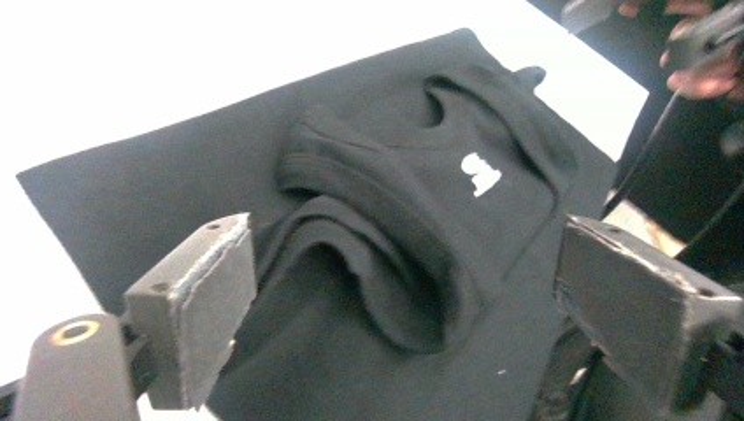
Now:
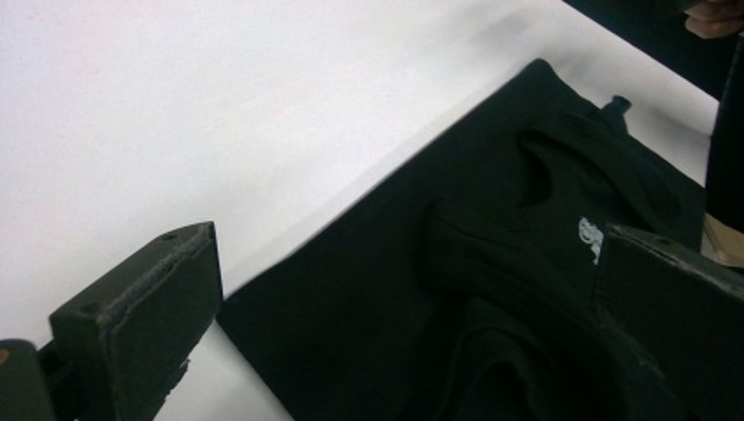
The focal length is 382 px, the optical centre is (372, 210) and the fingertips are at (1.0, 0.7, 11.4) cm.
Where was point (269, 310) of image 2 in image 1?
[88, 185]
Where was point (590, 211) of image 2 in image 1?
[481, 148]
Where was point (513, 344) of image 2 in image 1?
[350, 236]
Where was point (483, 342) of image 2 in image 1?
[313, 226]
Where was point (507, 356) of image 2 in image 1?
[335, 240]
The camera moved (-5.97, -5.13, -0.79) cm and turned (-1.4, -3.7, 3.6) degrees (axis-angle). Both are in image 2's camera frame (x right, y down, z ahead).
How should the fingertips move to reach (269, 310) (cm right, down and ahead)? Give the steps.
Same point in image 1: (88, 185)
Lens distortion: small
Without the rotation = (88, 185) rotated by (1.4, 3.7, -3.6) degrees = (123, 193)
Shift in x = 123 - 269 = -146 px
Pixels from centre = 123 - 372 = -249 px
Depth = (focal length * move right - pixels from centre * move ahead) / shift = (382 * (-5.97) - (-249) * (-0.79)) / (-146) = (-2280.54 - 196.71) / (-146) = -2477.25 / (-146) = 17.0 cm
Right of the camera = (x - centre x) * depth / focal length = (269 - 372) * 17.0 / 382 = -4.6 cm
Down from the camera = (y - centre y) * depth / focal length = (310 - 210) * 17.0 / 382 = 4.5 cm
From the fingertips = (right, down, depth) - fingertips = (-4.6, 4.5, 17.0) - (1.0, 0.7, 11.4) = (-5.6, 3.8, 5.6) cm
Between the fingers? no
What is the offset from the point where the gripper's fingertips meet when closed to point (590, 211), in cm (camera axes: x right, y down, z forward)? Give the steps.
Same point in image 1: (481, 148)
Lens distortion: small
Without the rotation = (481, 148) rotated by (1.4, 3.7, -3.6) degrees = (504, 129)
Shift in x = 504 - 590 = -86 px
Pixels from centre = 504 - 372 = 132 px
Depth = (focal length * move right - pixels from centre * move ahead) / shift = (382 * (-5.97) - 132 * (-0.79)) / (-86) = (-2280.54 - (-104.28)) / (-86) = -2176.26 / (-86) = 25.3 cm
Right of the camera ~ 14.6 cm
Down from the camera ~ 0.0 cm
From the fingertips = (right, down, depth) - fingertips = (14.6, 0.0, 25.3) - (1.0, 0.7, 11.4) = (13.6, -0.7, 13.9) cm
Between the fingers? no
